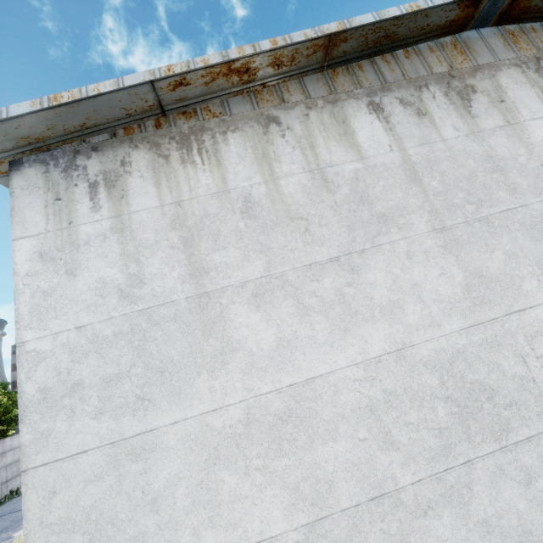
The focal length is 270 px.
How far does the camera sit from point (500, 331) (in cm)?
350

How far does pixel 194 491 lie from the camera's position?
2896 mm

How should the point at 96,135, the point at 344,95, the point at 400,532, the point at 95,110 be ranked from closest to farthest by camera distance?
the point at 400,532 → the point at 95,110 → the point at 96,135 → the point at 344,95

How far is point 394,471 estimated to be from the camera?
3.02m

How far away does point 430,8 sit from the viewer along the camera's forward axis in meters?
4.32

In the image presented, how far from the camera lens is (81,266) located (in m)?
3.53

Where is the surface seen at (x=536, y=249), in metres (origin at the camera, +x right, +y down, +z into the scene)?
(3.75, -0.32, 3.84)

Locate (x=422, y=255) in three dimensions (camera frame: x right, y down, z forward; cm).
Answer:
(209, -22, 375)

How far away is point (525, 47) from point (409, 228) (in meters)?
4.55

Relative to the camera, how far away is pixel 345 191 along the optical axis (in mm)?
3988

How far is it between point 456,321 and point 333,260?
68.9 inches

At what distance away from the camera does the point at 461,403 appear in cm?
324

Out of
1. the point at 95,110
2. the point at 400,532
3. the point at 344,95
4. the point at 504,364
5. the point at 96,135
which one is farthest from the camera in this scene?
the point at 344,95

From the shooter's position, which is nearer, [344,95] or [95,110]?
[95,110]

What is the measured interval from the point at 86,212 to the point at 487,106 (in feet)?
21.4

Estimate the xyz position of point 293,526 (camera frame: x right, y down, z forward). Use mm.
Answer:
(227, 2670, 2844)

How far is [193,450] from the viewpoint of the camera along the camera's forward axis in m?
3.00

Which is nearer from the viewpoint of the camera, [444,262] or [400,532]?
[400,532]

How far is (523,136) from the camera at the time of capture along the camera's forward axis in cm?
439

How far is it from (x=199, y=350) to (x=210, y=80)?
3845 millimetres

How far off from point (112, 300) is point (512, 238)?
5518 millimetres

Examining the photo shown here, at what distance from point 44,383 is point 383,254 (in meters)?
4.47
